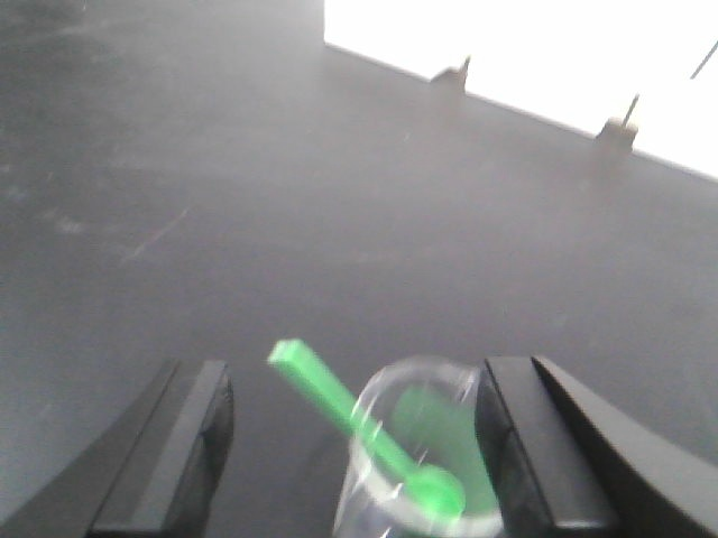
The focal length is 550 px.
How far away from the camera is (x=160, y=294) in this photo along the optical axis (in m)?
0.262

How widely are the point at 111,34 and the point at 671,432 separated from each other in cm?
54.7

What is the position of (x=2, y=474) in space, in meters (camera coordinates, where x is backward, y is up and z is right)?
(-0.183, -0.074, -0.117)

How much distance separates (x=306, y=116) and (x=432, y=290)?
21.9 cm

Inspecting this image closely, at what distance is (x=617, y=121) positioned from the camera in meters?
0.484

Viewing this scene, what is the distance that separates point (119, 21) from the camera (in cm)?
55.9

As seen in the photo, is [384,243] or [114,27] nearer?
[384,243]

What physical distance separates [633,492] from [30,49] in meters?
0.543

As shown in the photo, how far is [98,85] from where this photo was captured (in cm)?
43.2

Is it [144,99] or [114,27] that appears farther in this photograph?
[114,27]

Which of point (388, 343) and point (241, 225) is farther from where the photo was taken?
point (241, 225)

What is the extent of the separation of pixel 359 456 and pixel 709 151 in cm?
43.1

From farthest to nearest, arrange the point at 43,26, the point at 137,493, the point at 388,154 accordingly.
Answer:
the point at 43,26 > the point at 388,154 > the point at 137,493

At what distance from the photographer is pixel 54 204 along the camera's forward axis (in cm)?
30.4

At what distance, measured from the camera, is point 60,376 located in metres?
0.218

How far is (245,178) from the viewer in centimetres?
35.8

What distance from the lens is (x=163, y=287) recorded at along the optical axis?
0.266 metres

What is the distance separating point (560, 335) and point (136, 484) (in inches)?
9.63

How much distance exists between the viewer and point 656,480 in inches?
2.68

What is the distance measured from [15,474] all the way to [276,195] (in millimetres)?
206

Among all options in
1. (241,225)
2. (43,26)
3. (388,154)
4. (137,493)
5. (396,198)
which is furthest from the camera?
(43,26)

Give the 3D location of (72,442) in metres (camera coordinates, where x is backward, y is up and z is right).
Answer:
(-0.197, -0.068, -0.101)

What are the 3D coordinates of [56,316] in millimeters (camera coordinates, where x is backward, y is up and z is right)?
(-242, -29, -130)
